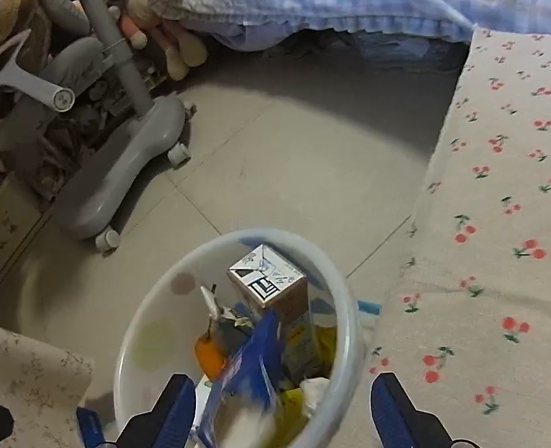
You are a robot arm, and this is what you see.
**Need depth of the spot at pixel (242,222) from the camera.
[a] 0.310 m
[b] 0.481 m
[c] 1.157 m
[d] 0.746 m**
d

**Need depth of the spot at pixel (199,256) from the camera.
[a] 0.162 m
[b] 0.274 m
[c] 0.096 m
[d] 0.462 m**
b

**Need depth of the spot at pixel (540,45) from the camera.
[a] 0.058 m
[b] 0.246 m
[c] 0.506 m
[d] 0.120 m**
b

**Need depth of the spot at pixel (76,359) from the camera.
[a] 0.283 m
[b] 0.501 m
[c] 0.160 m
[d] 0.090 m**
b

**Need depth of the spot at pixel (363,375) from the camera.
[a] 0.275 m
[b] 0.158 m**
b

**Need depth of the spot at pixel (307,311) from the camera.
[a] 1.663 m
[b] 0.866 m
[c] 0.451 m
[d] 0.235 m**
d

